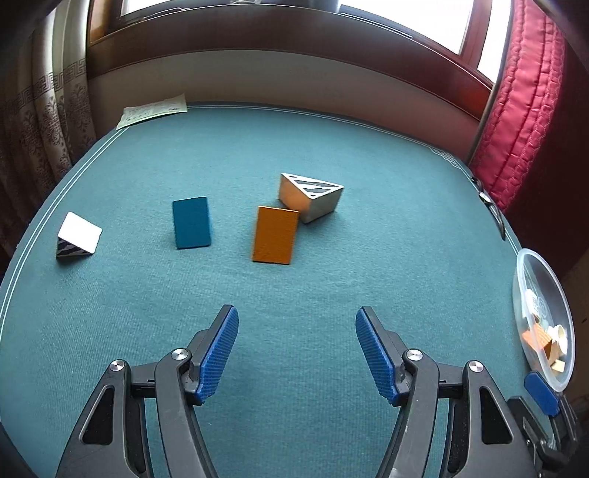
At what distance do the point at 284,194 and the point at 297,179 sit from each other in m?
0.021

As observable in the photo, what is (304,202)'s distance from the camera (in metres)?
0.190

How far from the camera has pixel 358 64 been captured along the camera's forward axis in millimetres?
364

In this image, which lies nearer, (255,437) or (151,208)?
(255,437)

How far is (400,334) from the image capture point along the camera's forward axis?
0.486 feet

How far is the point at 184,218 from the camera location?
16.4 centimetres

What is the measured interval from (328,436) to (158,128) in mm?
439

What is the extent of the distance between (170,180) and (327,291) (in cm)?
20.0

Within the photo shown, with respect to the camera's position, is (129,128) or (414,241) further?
(129,128)

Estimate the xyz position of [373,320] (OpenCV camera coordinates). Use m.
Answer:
(0.038, 0.039, 0.100)

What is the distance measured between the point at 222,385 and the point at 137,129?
1.340ft

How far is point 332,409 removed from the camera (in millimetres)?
110

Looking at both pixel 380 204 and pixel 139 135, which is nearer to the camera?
pixel 380 204

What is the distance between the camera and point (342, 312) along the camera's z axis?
0.508ft

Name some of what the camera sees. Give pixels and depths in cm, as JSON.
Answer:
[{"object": "orange wedge block", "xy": [275, 235], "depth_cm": 17.0}]

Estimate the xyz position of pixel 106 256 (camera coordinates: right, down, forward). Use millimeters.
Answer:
(-162, 13, 148)

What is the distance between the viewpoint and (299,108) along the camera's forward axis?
41.7 centimetres

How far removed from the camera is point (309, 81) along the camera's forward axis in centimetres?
39.7
